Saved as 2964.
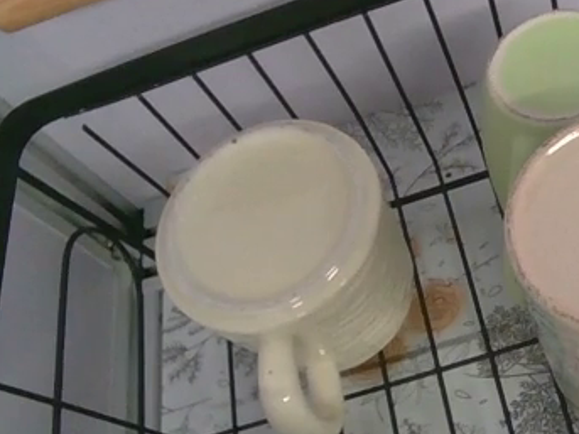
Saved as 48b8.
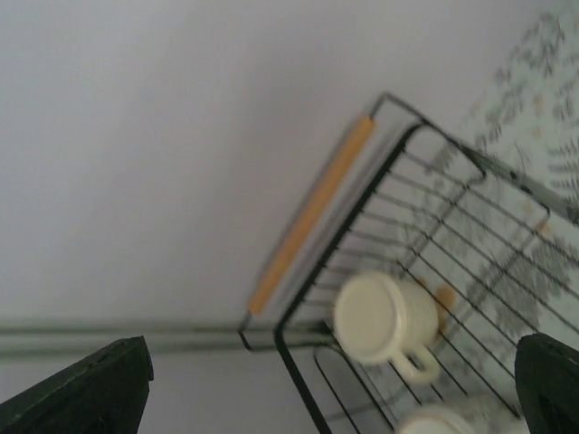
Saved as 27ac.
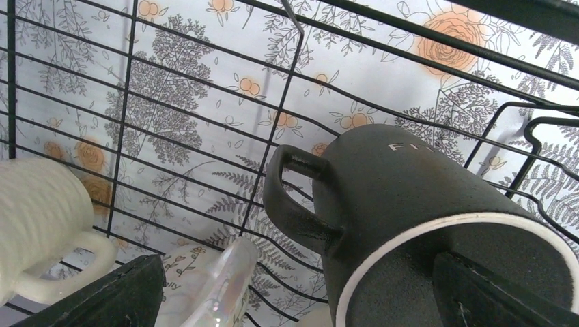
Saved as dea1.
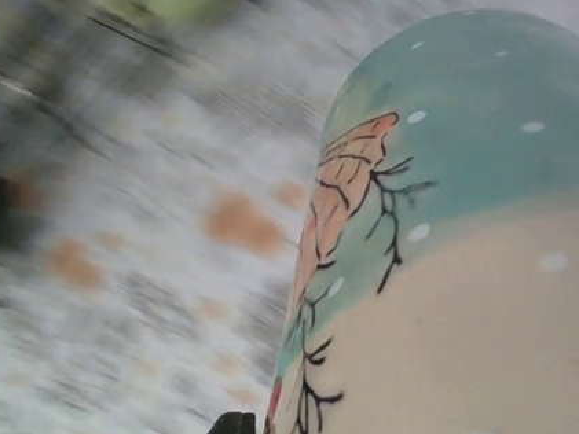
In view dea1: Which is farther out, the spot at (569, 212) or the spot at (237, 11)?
For the spot at (569, 212) versus the spot at (237, 11), the deeper object is the spot at (237, 11).
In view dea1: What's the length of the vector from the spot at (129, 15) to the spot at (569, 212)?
The Euclidean distance from the spot at (129, 15) to the spot at (569, 212) measures 68.4 centimeters.
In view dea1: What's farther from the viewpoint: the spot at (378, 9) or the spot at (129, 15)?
Between the spot at (378, 9) and the spot at (129, 15), the one lying at greater depth is the spot at (129, 15).
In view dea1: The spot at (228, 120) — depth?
The distance from the camera to the spot at (228, 120) comes out to 52.4 centimeters.
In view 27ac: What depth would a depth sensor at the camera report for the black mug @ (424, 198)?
The black mug @ (424, 198) has a depth from the camera of 9.5 centimeters.
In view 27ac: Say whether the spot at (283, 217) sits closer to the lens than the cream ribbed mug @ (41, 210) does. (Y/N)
Y
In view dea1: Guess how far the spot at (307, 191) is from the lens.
The distance between the lens and the spot at (307, 191) is 44.6 centimeters.
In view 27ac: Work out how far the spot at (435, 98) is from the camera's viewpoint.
The camera is separated from the spot at (435, 98) by 21.0 centimeters.
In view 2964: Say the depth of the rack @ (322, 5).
The z-distance from the camera to the rack @ (322, 5) is 30.4 centimeters.
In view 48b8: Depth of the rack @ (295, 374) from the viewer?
The estimated depth of the rack @ (295, 374) from the camera is 44.4 centimeters.
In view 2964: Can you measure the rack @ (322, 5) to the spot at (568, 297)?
The actual distance between the rack @ (322, 5) and the spot at (568, 297) is close to 16.8 centimeters.
